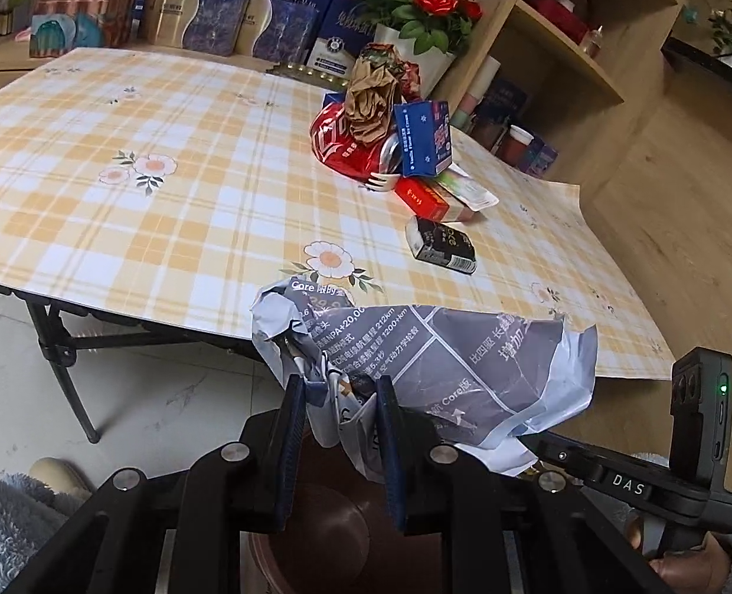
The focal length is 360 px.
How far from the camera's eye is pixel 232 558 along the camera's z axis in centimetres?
4.8

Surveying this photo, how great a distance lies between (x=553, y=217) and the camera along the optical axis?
663 millimetres

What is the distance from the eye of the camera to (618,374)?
1.197ft

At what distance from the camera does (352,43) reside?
2.484 feet

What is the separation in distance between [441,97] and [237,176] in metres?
0.582

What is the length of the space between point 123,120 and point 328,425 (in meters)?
0.363

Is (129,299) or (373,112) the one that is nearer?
(129,299)

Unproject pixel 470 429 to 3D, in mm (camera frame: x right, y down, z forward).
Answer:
(41, 51, 129)

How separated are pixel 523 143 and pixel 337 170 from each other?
646 millimetres

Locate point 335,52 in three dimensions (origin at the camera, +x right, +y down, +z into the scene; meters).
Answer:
(-0.065, -0.619, 0.770)

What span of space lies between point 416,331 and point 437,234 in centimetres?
21.0

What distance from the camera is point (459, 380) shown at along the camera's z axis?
0.434 feet

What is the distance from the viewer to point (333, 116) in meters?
0.358

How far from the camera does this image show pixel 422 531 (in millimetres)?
62

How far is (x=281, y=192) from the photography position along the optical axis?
0.302 metres

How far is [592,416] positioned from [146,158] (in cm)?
102.7

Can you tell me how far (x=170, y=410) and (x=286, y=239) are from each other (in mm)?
509

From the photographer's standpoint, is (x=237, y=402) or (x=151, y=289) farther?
(x=237, y=402)

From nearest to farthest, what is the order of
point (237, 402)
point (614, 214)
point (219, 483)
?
point (219, 483) < point (237, 402) < point (614, 214)

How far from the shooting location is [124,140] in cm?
26.1

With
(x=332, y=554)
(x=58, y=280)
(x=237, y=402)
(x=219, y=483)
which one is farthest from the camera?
(x=237, y=402)

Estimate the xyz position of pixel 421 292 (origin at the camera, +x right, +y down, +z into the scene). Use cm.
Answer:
(4.4, -0.3, 29.0)

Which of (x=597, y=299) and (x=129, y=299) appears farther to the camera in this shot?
(x=597, y=299)
